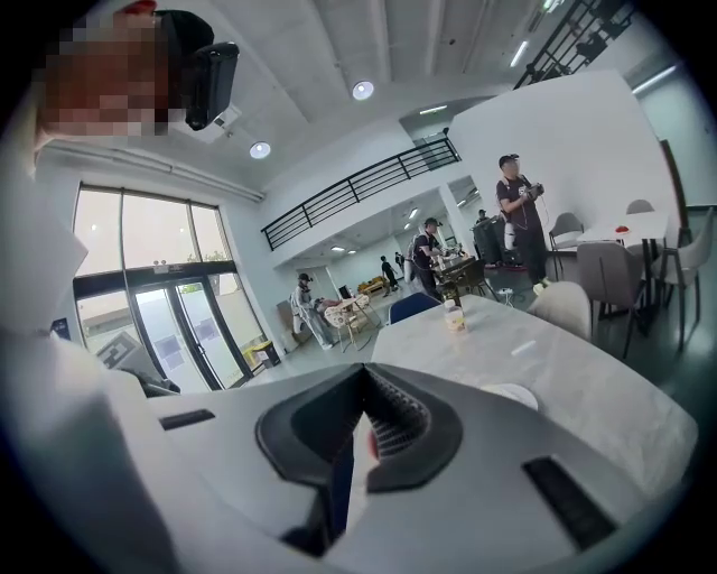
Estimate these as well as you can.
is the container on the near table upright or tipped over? It's standing upright.
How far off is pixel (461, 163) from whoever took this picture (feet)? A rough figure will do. Approximately 11 ft
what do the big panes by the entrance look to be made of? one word Glass
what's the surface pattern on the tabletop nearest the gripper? faint marble-like veining
